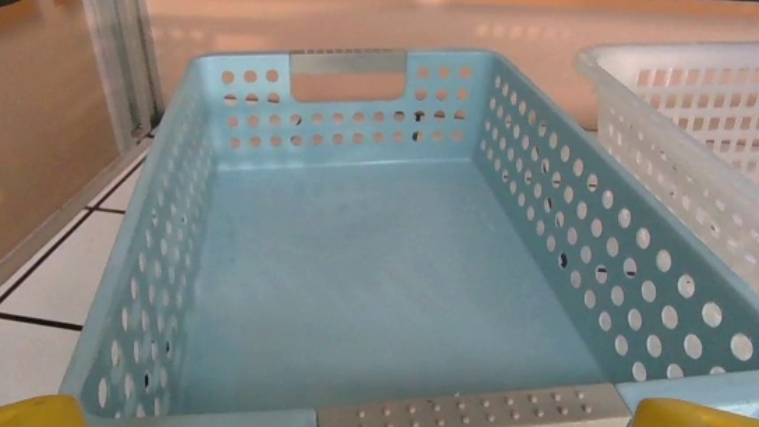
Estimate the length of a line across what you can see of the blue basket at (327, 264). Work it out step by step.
Actual size ≈ 20.7 cm
Edge pixels: (89, 315), (710, 253)
Size in the image = sqrt((710 - 89)^2 + (315 - 253)^2) = 624 px
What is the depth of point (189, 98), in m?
0.32
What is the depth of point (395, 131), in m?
0.40
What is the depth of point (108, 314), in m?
0.17
